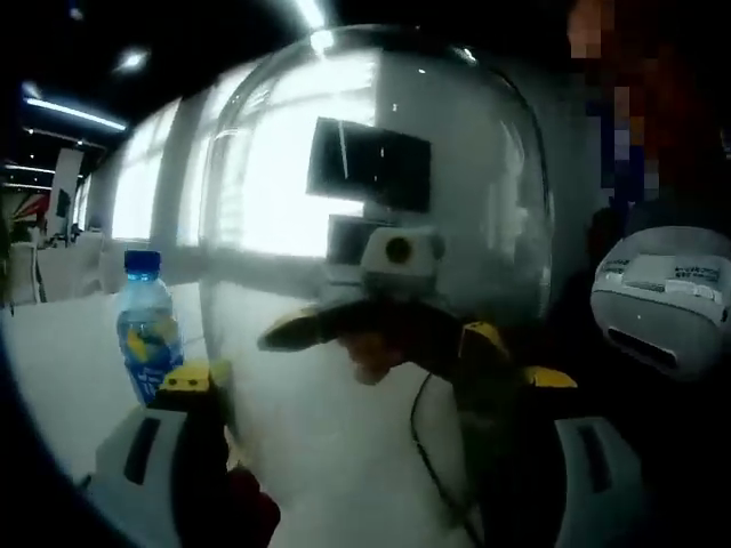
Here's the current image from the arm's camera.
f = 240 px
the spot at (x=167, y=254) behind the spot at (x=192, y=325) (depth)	1.2 metres
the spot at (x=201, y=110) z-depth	1.7 metres
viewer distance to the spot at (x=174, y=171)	1.7 metres
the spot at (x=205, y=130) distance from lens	1.7 metres
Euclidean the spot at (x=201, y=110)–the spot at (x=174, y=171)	0.7 metres
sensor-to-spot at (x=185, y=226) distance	1.7 metres
